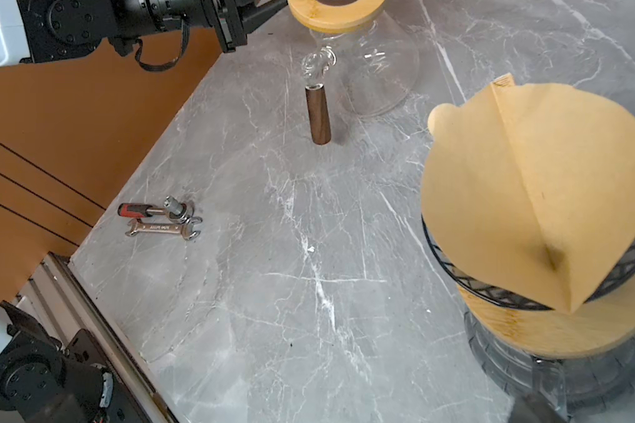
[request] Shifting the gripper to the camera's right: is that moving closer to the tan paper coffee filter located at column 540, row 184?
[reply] Yes
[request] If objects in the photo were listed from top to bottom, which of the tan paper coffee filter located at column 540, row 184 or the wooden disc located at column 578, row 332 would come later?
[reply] The wooden disc
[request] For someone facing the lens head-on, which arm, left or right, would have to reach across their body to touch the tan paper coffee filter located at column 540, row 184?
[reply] Right
